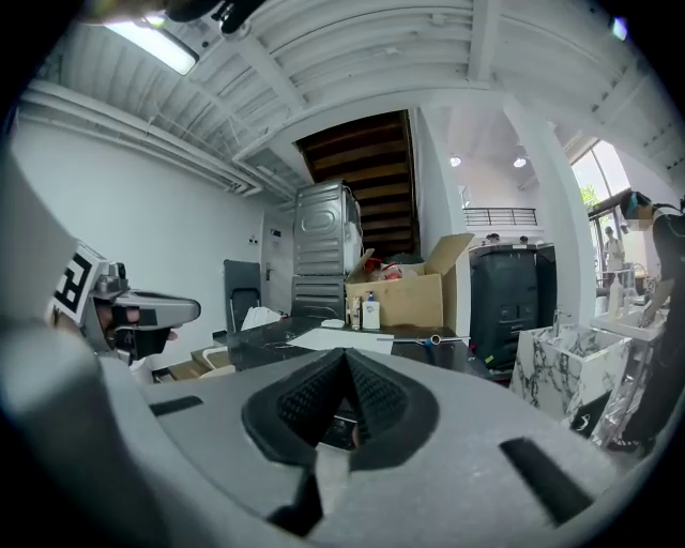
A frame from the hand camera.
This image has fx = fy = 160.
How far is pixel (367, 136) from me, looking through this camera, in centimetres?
About 147 cm.
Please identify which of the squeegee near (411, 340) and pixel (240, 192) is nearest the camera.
The squeegee near (411, 340).
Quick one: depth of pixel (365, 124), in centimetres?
About 139 cm.
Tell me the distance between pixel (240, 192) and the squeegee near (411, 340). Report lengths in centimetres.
About 297 cm.
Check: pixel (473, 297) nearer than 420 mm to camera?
No.
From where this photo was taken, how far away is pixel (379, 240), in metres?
About 2.64 m.
